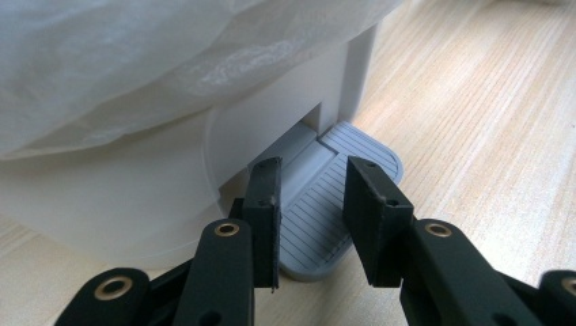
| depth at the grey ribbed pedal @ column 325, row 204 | 10.6cm |
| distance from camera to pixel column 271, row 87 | 7.1cm |
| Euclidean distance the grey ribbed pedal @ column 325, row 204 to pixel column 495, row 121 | 10.7cm |
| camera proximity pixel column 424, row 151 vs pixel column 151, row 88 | Pixel column 151, row 88 |
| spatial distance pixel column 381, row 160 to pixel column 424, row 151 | 3.9cm |
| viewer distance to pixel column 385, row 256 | 7.2cm |
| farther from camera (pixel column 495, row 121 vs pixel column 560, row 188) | Pixel column 495, row 121 |
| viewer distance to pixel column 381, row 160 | 11.4cm |
